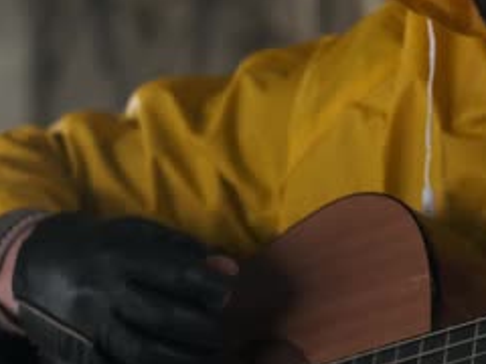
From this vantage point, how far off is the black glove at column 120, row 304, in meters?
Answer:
Approximately 1.690 meters.
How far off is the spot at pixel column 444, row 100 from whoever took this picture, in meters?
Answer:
Approximately 1.780 meters.
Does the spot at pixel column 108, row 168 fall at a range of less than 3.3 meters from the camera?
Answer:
Yes.
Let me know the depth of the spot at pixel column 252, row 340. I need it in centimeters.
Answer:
Approximately 169.3 centimeters.
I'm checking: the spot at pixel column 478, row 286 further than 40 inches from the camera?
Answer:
Yes.
